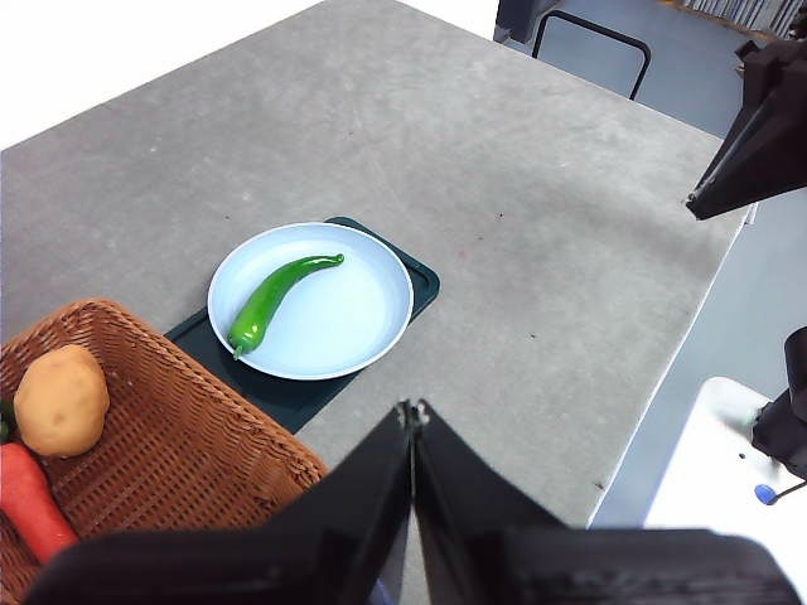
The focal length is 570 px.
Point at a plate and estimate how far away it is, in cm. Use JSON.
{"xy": [343, 315], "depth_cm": 60.0}
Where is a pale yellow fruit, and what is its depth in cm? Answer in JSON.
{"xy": [63, 397], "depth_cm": 43.8}
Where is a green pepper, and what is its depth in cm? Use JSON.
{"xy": [247, 330], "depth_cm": 54.4}
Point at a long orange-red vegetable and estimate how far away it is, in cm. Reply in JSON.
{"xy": [29, 507], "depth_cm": 40.7}
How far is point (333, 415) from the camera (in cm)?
52.7
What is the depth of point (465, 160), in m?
0.795
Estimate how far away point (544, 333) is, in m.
0.613
